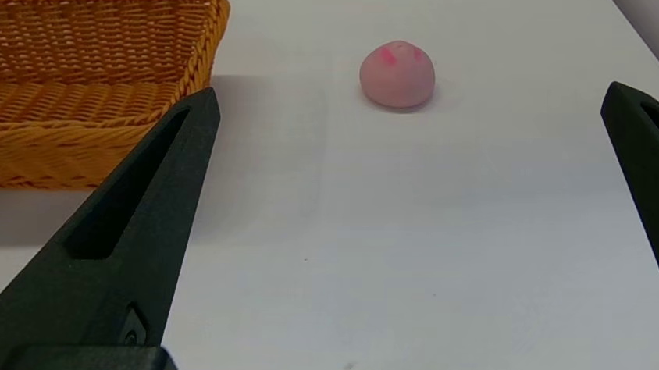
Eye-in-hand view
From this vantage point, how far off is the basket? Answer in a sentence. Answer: The picture puts the basket at a depth of 0.304 m.
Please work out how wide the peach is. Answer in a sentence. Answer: The span of the peach from edge to edge is 0.062 m.
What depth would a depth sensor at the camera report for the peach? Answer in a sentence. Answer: The picture puts the peach at a depth of 0.399 m.
